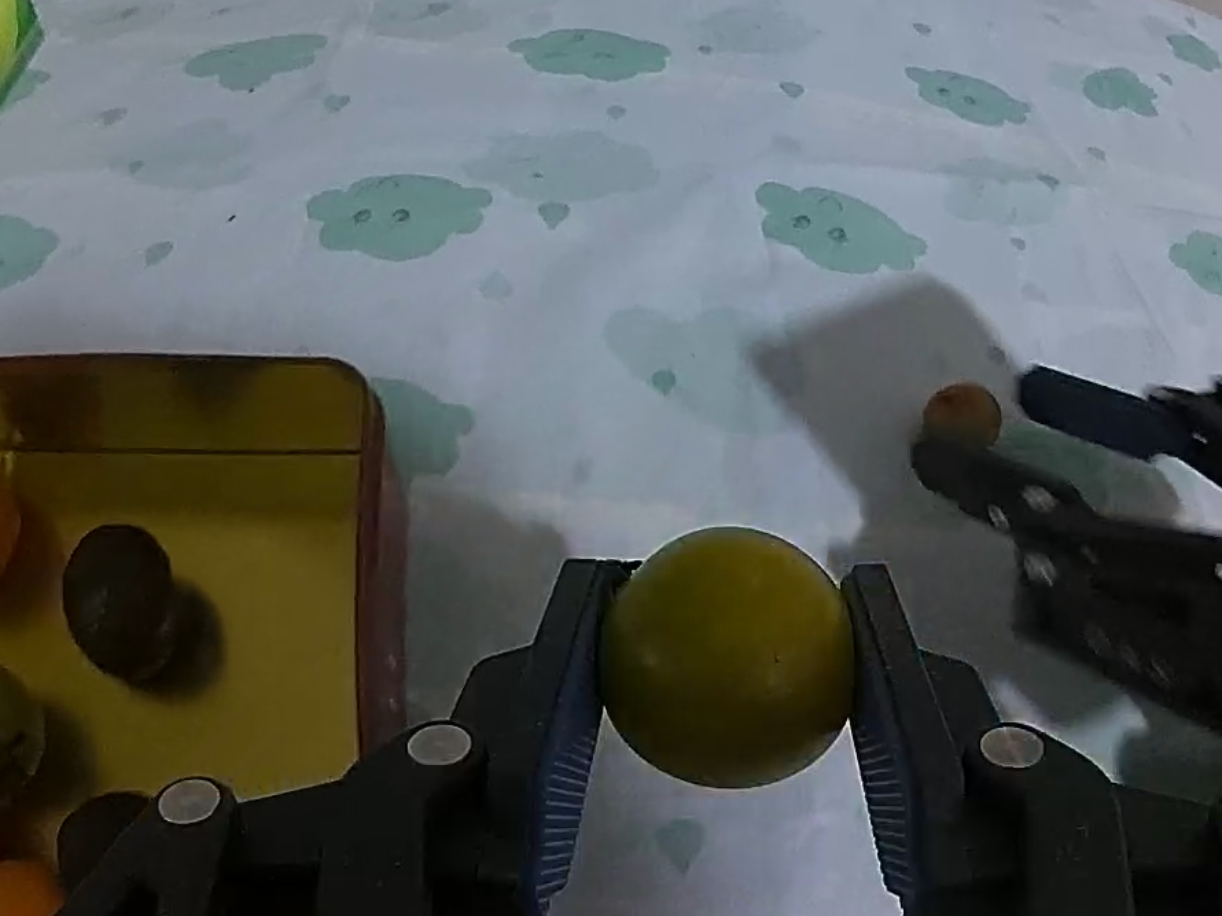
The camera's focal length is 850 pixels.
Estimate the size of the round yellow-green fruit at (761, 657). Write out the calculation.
Actual size ≈ 3.2 cm
Edge pixels: (600, 657), (853, 657)
Size in pixels = 853 − 600 = 253 px
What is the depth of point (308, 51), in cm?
33.5
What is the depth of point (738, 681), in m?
0.095
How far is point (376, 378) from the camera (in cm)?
24.4
